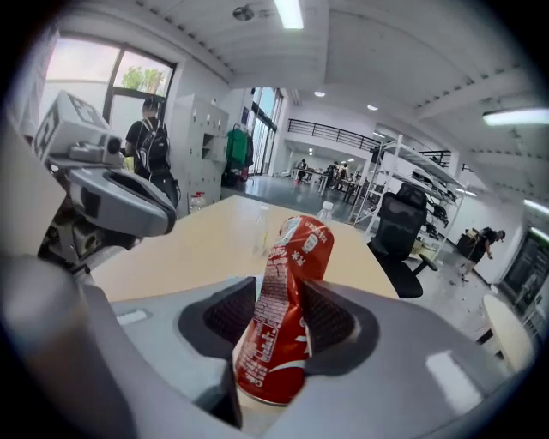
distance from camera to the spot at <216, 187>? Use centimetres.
234 cm
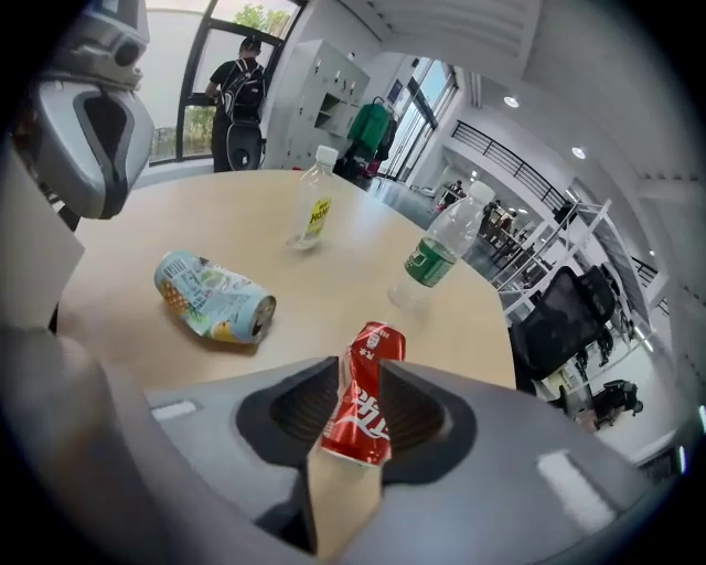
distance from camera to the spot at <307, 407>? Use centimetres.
7 cm
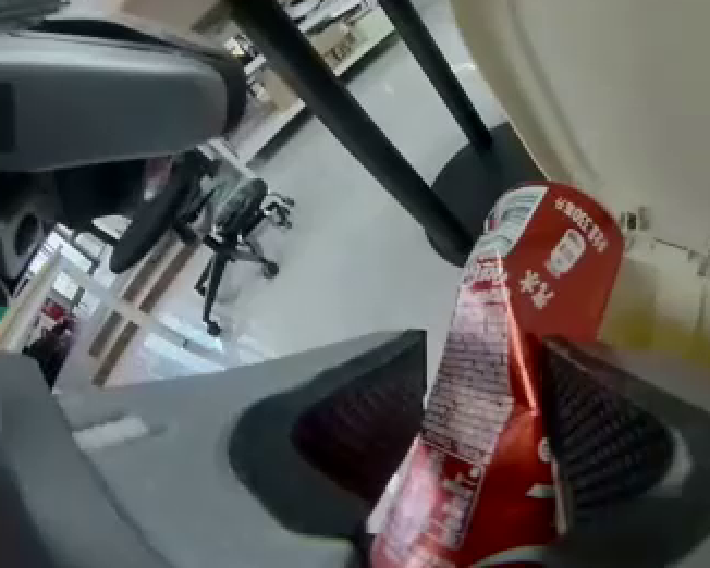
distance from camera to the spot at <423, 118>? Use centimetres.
131 cm
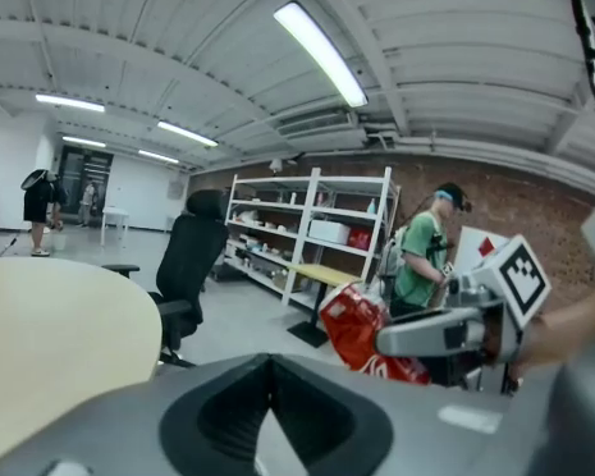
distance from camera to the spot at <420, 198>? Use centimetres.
233 cm
